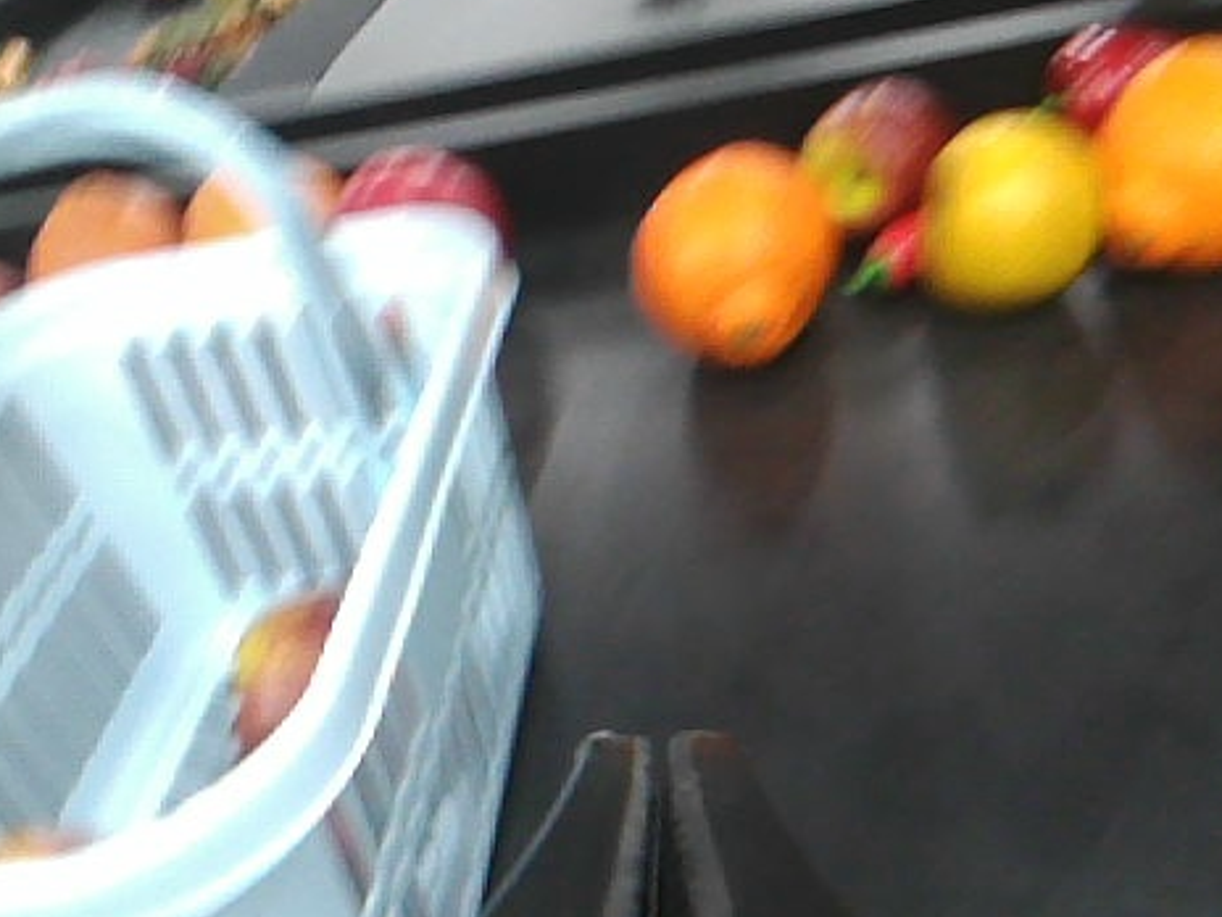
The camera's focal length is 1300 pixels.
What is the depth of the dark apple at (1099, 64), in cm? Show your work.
Actual size ≈ 5.8 cm
Endpoints: (1063, 103), (1135, 27)
Size in the image = √((1135 - 1063)² + (103 - 27)²) = 105 px
Depth = focal length × actual size / size in the image = 1300 × 5.8 / 105 = 71.8 cm
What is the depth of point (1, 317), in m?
0.454
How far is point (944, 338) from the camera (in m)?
0.617
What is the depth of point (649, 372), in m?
0.650
